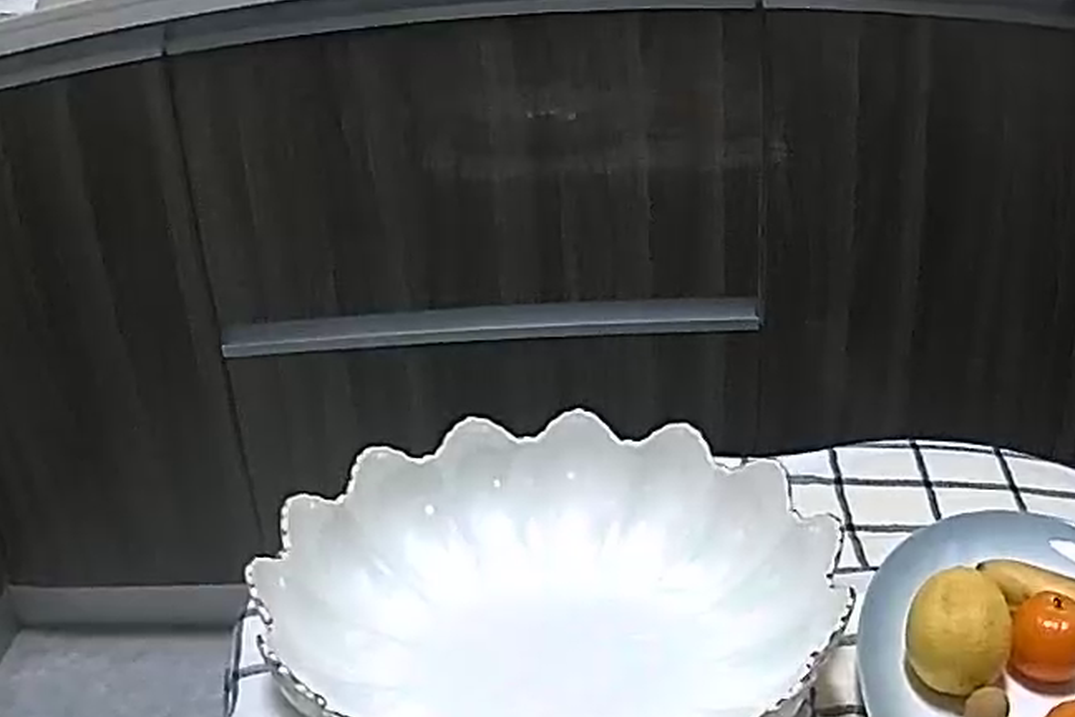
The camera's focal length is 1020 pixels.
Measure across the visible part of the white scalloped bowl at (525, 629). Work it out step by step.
Actual span: about 27.6 cm
Edges: (261, 640), (848, 585)
Apparent span = sqrt((848 - 261)^2 + (640 - 585)^2) = 590 px
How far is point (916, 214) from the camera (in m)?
0.965
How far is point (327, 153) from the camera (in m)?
1.002
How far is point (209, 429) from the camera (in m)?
1.186
